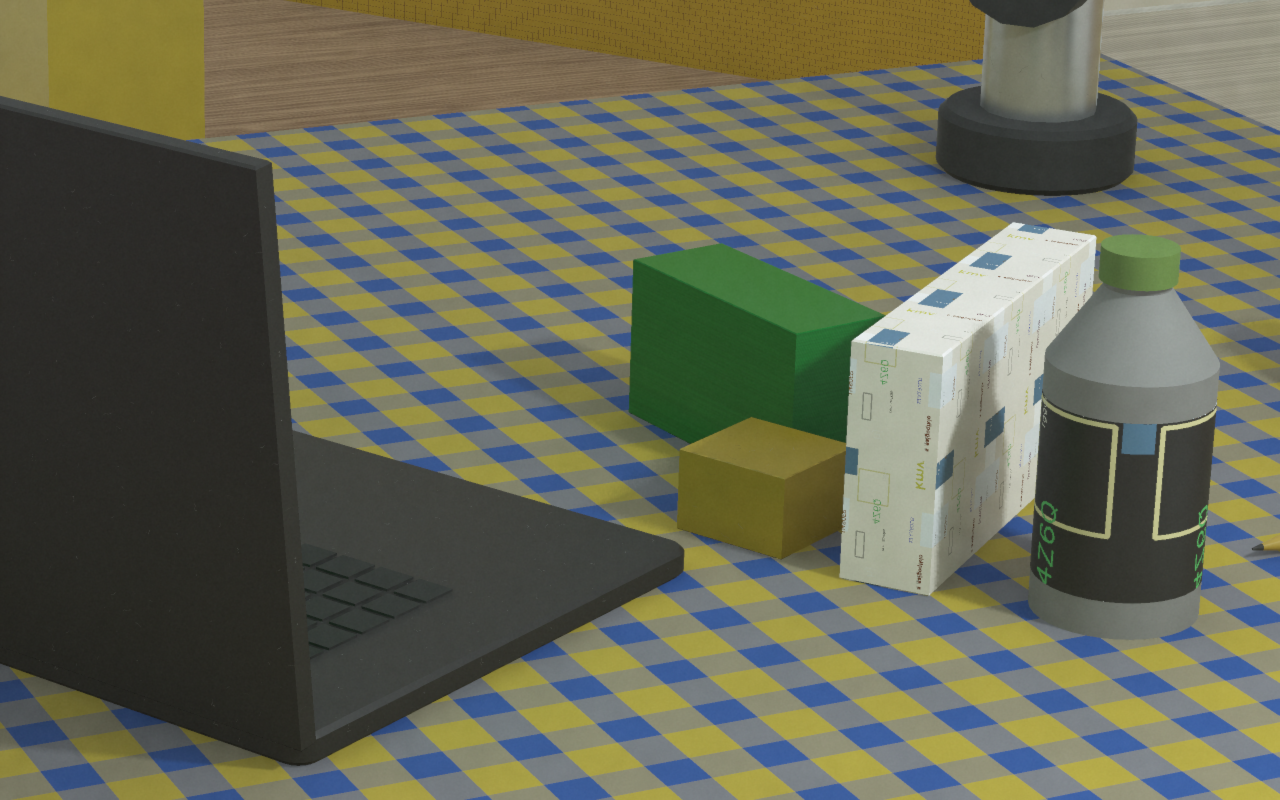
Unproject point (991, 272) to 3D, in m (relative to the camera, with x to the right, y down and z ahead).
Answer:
(0.143, -0.052, 1.561)

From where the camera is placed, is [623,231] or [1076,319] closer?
[1076,319]

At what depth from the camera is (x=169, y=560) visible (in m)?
1.329

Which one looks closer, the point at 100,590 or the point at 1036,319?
the point at 100,590

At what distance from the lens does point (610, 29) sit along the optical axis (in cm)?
576.0

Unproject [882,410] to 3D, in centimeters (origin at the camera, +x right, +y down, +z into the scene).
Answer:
(9.4, 0.4, 147.9)

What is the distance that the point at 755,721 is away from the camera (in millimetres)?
1380

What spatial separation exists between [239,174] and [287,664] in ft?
0.587

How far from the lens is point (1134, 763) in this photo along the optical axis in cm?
135.6

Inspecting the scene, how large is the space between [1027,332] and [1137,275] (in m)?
0.125

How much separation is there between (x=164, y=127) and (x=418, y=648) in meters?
1.202

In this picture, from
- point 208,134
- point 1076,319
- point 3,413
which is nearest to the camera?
point 3,413

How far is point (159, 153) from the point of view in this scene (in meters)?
1.259

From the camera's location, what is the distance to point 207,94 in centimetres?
549.0

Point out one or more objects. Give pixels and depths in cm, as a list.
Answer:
- box (954, 407): 148.4 cm
- block (762, 487): 152.3 cm

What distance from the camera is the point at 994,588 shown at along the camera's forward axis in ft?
4.939

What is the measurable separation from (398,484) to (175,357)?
0.919ft

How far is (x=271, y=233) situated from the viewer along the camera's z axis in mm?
1249
